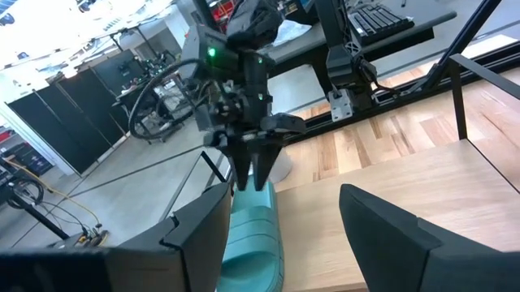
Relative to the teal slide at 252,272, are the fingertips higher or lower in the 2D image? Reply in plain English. The fingertips are higher in the 2D image.
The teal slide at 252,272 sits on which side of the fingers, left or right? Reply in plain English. Relative to the end effector, the teal slide at 252,272 falls on the left.
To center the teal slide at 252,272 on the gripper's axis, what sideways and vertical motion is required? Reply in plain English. Aligning the claw with the teal slide at 252,272 in the gripper frame takes 0.023m to the left and 0.202m down.
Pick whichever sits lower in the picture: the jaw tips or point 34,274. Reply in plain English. In the picture, point 34,274 appears lower than the jaw tips.
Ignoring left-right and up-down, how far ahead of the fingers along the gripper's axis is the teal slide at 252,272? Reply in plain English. The approach depth from the fingertips to the teal slide at 252,272 is about 0.158m.
